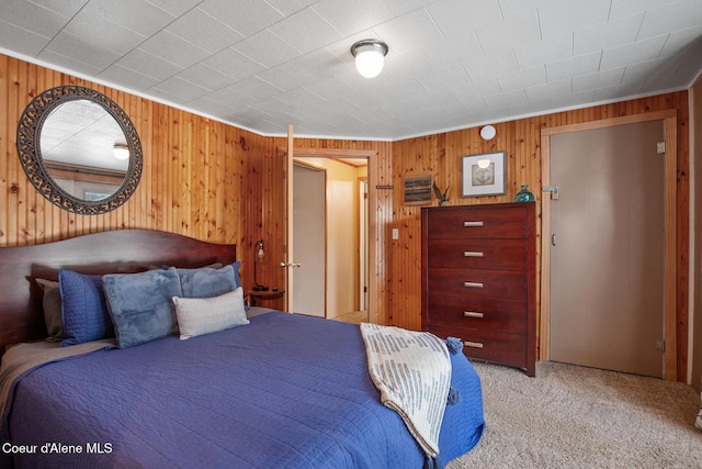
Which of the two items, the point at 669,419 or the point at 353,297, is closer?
the point at 669,419

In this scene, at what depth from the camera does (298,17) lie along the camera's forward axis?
1778mm

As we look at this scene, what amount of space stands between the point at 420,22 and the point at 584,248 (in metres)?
2.45

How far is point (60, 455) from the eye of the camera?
109 centimetres

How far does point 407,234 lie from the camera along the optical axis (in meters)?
3.94

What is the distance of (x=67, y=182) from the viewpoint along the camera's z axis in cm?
231

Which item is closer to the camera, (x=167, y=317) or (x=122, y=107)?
(x=167, y=317)

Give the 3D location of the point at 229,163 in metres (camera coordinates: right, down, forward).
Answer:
(-1.23, -0.72, 3.44)

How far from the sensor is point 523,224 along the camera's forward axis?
2.83 meters

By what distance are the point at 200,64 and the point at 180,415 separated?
214 centimetres

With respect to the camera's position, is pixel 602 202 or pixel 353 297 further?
pixel 353 297

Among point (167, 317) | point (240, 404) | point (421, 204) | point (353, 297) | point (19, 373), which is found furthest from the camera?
point (353, 297)

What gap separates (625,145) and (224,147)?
3642 millimetres

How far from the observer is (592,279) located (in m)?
3.01

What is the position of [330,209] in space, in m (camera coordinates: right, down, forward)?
(-0.28, -0.35, 4.70)

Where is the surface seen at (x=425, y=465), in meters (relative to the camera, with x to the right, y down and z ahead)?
(0.29, 0.91, 1.34)

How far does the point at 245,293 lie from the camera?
352cm

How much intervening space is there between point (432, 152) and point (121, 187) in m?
2.96

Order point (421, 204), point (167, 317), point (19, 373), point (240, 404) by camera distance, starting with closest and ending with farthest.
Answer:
point (240, 404) → point (19, 373) → point (167, 317) → point (421, 204)

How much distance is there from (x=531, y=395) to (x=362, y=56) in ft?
8.52

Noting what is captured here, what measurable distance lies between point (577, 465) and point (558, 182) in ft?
7.58

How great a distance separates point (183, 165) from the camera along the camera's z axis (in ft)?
9.89

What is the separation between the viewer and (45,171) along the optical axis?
2.22 m
